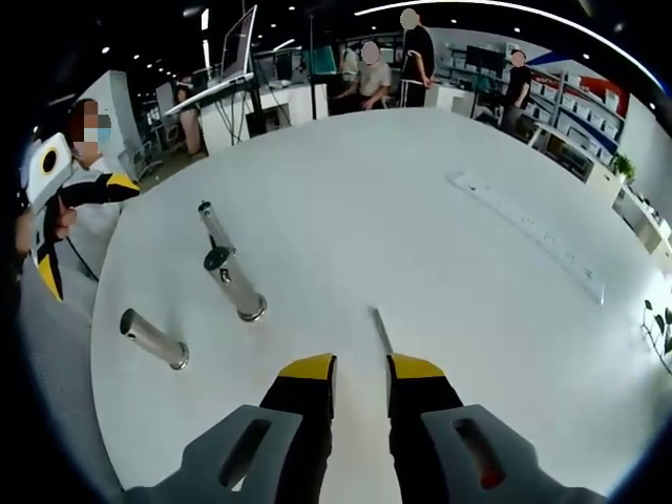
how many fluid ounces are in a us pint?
there are 16 us fluid ounces in a us pint.
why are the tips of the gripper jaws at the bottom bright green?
they're not green, the tips of those jaws are yellow.
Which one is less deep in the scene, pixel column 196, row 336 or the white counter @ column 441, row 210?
pixel column 196, row 336
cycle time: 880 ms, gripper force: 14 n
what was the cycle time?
880 ms
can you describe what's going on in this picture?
a gripper with yellow-tipped jaws is reaching over a big white table with some shiny metal cylinders and a thin rod on it. someone on the left is holding another gripper device, and a few people are standing or sitting further back in what looks like an office or lab.
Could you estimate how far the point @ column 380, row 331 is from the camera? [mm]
155
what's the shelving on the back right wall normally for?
storing and organizing things
